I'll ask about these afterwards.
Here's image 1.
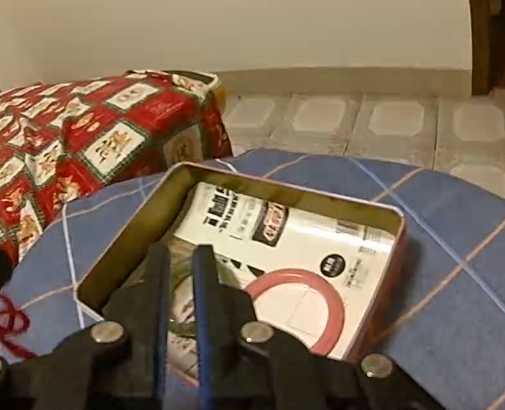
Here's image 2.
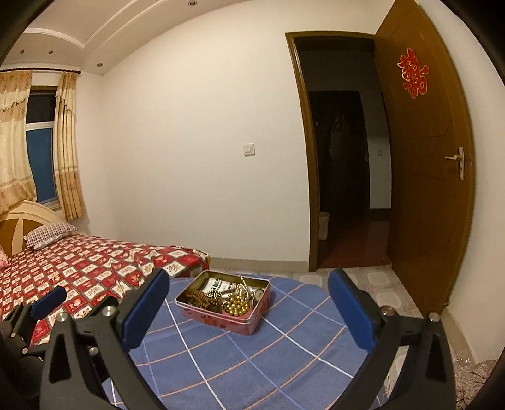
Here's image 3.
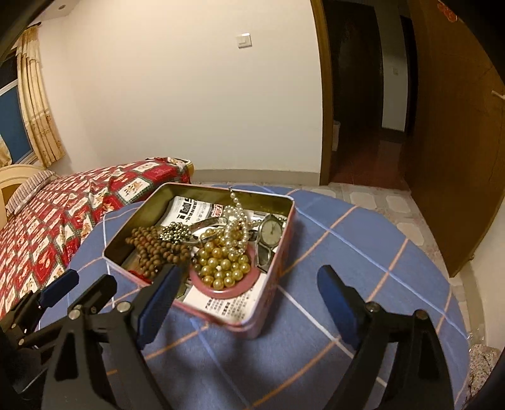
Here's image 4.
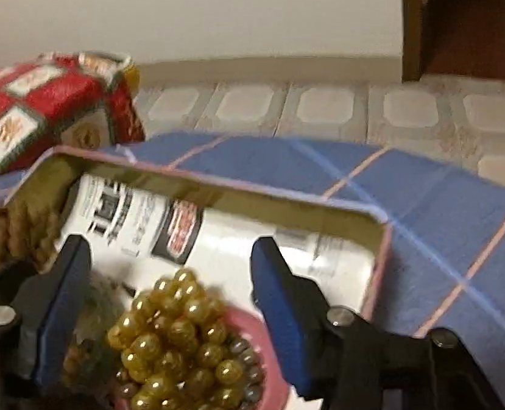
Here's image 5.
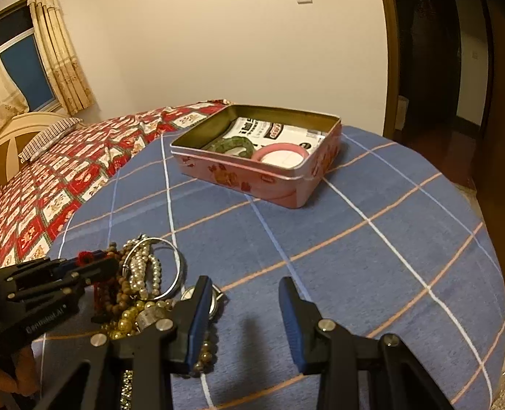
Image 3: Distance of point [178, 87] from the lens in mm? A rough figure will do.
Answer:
1115
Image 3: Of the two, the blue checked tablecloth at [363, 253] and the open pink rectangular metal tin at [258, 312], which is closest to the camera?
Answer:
open pink rectangular metal tin
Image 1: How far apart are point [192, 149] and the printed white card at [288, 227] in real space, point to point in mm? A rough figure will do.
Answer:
314
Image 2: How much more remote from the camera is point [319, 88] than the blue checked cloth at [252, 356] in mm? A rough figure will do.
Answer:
2165
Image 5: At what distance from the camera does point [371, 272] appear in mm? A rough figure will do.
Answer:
159
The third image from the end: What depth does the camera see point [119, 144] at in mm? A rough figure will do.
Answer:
1575
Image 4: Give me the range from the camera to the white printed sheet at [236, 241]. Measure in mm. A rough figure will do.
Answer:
196
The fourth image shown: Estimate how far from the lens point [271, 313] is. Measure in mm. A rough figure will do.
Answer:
102
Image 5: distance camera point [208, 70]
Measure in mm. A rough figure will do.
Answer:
1443
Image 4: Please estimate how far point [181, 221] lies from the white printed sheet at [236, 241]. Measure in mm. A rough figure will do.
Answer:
35
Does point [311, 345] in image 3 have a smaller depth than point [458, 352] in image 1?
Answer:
Yes.
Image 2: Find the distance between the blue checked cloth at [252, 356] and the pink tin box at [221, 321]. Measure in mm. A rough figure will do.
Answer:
106
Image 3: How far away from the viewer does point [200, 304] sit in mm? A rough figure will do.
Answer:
178
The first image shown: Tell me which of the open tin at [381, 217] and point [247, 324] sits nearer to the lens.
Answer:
point [247, 324]
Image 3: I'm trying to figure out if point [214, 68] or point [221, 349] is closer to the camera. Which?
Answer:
point [221, 349]
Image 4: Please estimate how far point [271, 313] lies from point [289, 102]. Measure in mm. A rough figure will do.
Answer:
1257
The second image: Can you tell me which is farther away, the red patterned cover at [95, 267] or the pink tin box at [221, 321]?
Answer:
red patterned cover
